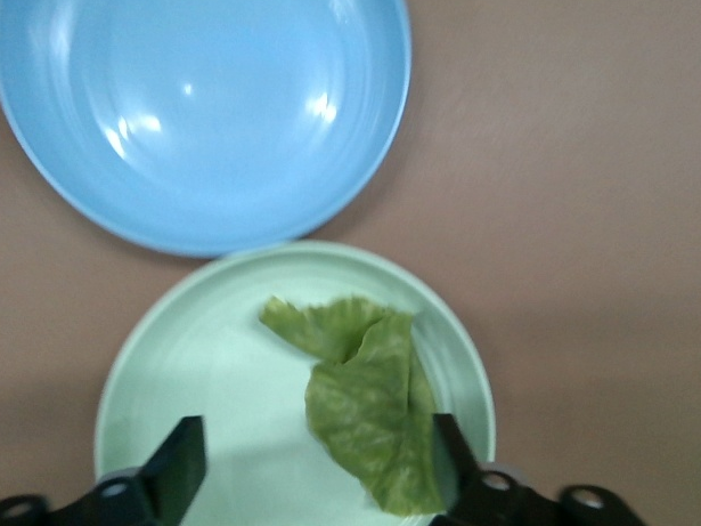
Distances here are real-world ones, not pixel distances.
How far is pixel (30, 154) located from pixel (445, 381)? Looks like 0.227 m.
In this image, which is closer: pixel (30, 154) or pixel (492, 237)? Pixel (30, 154), I think.
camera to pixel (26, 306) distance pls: About 0.220 m from the camera.
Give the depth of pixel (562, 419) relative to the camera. Its depth is about 0.247 m.
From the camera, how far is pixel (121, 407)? Approximately 0.209 m.
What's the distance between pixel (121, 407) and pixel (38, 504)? That's roughly 0.117 m.
